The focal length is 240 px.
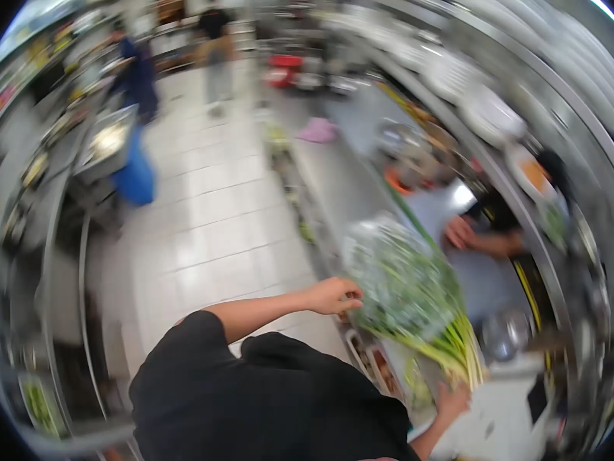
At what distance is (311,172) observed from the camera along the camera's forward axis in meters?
0.967

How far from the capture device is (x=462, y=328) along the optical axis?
22.63 inches

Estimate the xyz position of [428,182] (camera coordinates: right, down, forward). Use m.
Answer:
(0.529, -0.207, 0.920)

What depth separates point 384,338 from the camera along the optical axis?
597mm

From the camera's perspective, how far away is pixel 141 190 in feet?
4.910

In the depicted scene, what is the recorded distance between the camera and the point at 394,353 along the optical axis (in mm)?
589

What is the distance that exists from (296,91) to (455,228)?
112.2 cm

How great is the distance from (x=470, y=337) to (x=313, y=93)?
1.431m

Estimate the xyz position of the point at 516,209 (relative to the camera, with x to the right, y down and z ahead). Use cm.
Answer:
(45.6, -4.1, 36.2)

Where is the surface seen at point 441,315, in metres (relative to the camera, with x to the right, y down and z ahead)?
(0.379, 0.243, 0.559)

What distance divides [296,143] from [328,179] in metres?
0.298

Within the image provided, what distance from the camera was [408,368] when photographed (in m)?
0.567

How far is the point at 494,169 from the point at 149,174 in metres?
1.951

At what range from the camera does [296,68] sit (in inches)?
47.65

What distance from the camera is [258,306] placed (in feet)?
1.470

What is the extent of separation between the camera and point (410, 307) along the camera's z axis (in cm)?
57.2

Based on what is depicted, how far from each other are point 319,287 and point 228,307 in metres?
0.193
